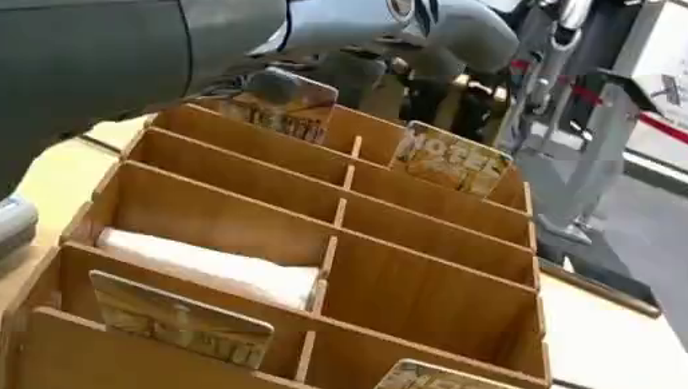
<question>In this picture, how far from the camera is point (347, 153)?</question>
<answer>31.7 centimetres.</answer>
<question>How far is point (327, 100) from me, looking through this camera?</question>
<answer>27.9 centimetres.</answer>
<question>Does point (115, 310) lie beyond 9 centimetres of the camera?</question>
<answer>Yes.</answer>
